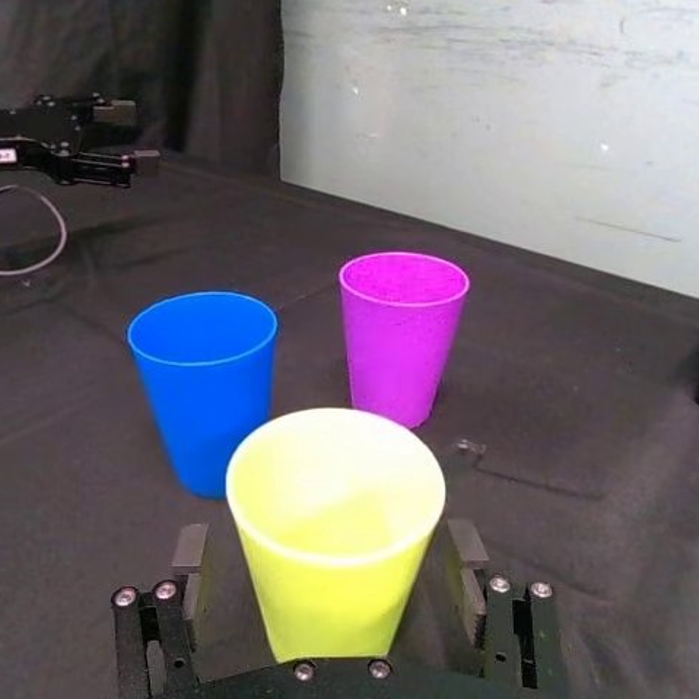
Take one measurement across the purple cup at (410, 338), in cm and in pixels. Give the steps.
Real size ≈ 5.5 cm
Opposite edges: (343, 319), (449, 350)
Size in the image = √((449 - 343)² + (350 - 319)²) = 110 px
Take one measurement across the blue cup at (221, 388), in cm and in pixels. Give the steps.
Real size ≈ 5.5 cm
Opposite edges: (153, 412), (271, 371)
Size in the image = √((271 - 153)² + (412 - 371)²) = 125 px
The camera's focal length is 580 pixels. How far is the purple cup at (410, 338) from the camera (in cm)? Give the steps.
Depth = focal length × real size / size in the image = 580 × 5.5 / 110 = 29.0 cm
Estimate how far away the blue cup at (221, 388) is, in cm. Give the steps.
Depth = focal length × real size / size in the image = 580 × 5.5 / 125 = 25.5 cm
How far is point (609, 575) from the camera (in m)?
0.233
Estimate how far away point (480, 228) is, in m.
0.832
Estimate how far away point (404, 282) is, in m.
0.319
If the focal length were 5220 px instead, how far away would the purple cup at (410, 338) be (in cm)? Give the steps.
Depth = focal length × real size / size in the image = 5220 × 5.5 / 110 = 261.0 cm
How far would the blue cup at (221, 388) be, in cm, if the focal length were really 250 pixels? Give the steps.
Depth = focal length × real size / size in the image = 250 × 5.5 / 125 = 11.0 cm
